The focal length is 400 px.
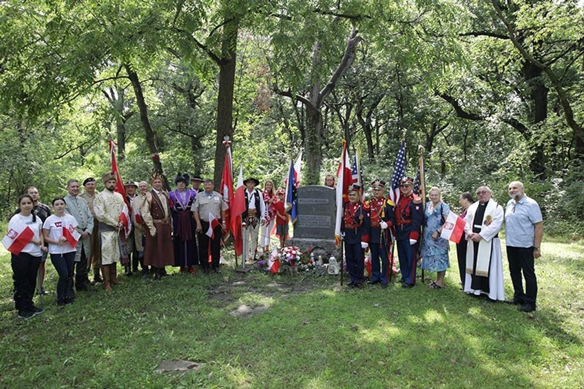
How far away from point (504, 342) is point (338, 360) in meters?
2.09

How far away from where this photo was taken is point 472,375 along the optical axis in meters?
4.04

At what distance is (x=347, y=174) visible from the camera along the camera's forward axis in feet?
25.9

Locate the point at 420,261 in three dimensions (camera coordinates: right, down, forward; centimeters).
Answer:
(241, 126, 744)

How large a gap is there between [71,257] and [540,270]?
875 cm

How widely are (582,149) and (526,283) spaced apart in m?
13.7

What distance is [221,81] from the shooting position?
1012 cm

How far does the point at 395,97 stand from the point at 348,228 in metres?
18.6

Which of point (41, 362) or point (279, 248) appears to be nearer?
point (41, 362)

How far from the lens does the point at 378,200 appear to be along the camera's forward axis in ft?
23.3

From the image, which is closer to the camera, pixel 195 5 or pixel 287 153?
pixel 195 5

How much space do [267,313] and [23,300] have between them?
3.59 m

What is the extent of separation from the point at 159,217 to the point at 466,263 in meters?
5.51

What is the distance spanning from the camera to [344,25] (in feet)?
29.8

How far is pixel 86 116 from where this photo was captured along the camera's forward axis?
1888 centimetres

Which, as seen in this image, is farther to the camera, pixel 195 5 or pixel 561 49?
pixel 561 49

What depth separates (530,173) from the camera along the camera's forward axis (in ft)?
54.5

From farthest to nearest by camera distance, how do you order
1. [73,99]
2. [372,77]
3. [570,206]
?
[372,77] → [570,206] → [73,99]

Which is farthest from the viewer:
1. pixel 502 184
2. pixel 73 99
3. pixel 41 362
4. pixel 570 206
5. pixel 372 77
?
pixel 372 77

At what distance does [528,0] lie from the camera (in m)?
14.9

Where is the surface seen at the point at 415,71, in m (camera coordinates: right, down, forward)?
(6.70, -6.64, 21.47)

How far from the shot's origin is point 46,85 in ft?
22.8

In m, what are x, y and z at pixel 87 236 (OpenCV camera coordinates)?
(-3.50, 0.72, 6.78)
